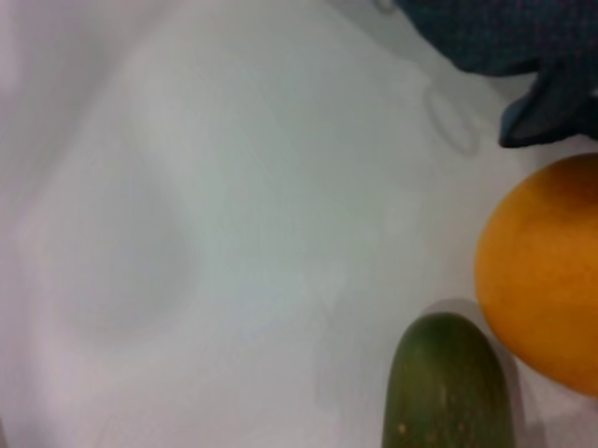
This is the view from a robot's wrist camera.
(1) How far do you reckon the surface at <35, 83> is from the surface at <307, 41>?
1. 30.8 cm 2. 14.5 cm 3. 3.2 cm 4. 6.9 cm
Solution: 2. 14.5 cm
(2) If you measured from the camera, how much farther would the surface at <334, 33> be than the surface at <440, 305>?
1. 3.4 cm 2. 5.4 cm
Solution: 1. 3.4 cm
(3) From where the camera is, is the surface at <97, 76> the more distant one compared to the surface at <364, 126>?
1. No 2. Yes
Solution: 2. Yes
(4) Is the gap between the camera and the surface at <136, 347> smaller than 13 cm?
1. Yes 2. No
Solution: 2. No
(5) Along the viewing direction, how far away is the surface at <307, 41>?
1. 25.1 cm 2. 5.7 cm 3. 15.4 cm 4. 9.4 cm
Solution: 1. 25.1 cm
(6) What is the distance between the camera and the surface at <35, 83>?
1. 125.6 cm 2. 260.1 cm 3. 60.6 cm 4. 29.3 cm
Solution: 4. 29.3 cm
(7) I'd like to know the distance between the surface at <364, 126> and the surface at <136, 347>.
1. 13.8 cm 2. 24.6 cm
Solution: 1. 13.8 cm
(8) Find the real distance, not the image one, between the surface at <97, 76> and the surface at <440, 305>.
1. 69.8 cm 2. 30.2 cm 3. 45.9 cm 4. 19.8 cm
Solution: 4. 19.8 cm
